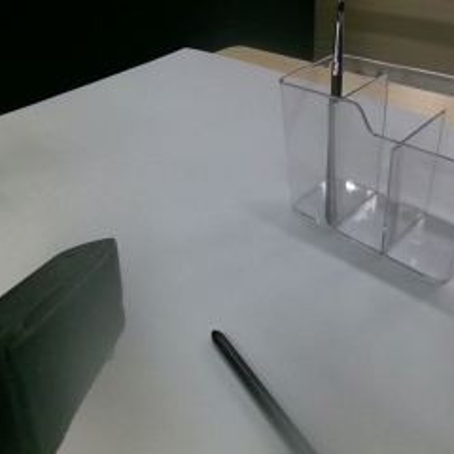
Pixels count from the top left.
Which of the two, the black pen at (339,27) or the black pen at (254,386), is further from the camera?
the black pen at (339,27)
